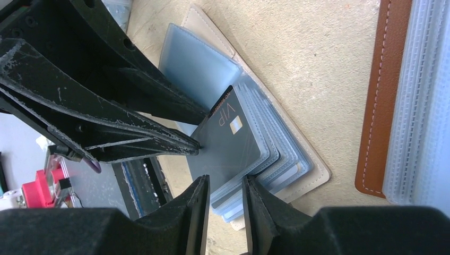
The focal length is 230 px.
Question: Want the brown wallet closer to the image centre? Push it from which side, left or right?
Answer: Right.

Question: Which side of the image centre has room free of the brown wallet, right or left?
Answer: Left.

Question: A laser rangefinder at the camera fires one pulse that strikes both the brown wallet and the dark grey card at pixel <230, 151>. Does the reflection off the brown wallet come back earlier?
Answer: Yes.

